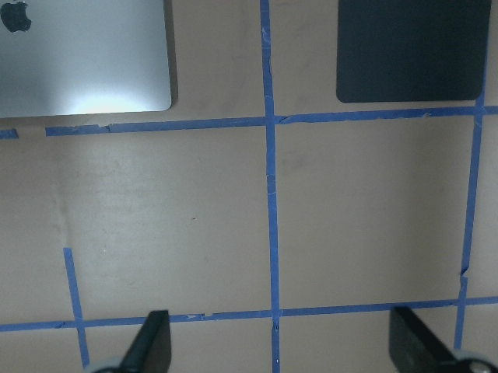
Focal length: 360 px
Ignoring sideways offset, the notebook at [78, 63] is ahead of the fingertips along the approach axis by 24.1 cm.
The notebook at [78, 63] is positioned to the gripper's left.
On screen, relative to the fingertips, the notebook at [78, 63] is higher.
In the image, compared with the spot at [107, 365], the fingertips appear higher.
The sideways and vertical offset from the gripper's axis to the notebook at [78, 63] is 19.6 cm left and 16.9 cm up.
